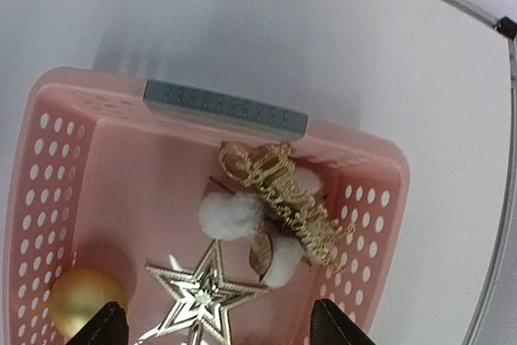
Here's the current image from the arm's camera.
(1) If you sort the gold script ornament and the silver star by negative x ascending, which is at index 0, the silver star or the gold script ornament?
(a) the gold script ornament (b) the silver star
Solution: a
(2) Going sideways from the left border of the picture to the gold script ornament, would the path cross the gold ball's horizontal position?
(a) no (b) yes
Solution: b
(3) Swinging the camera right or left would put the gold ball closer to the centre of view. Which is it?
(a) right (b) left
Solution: b
